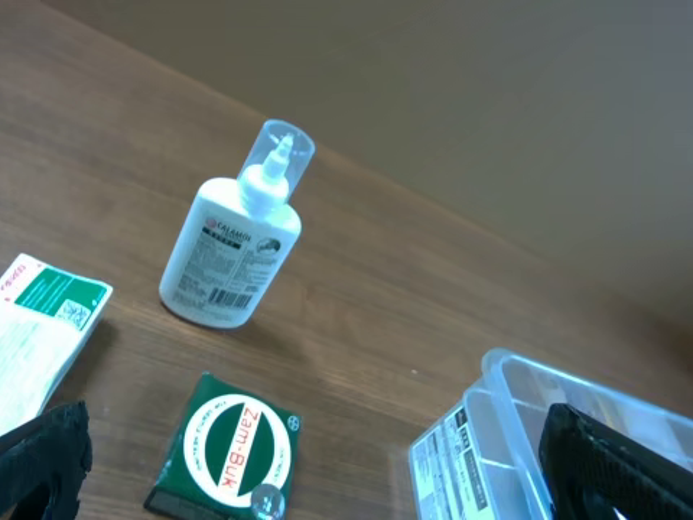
### to get to the green packet, which way does the gripper go and how far on each axis
Reply in plain English.
Should be 4.2 centimeters to the left, 11.0 centimeters down and 10.0 centimeters forward.

### Euclidean distance, fingertips → the small white bottle? Tell me briefly.
Looks like 17.7 centimeters.

